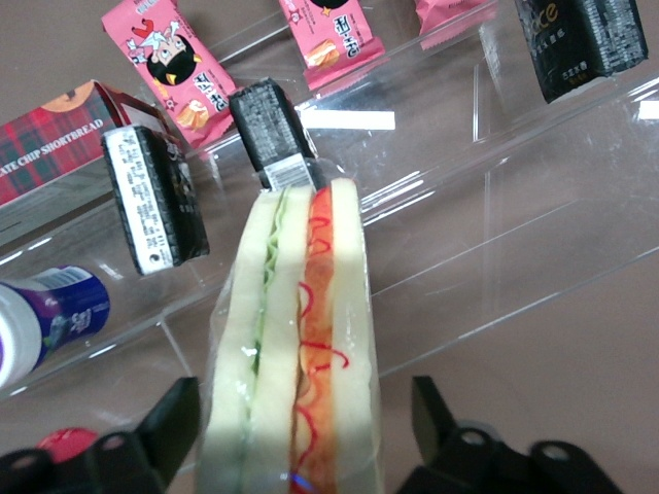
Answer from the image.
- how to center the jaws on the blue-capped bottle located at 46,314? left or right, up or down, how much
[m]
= 0.137 left / 0.013 up
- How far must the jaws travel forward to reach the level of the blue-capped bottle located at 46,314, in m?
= 0.047
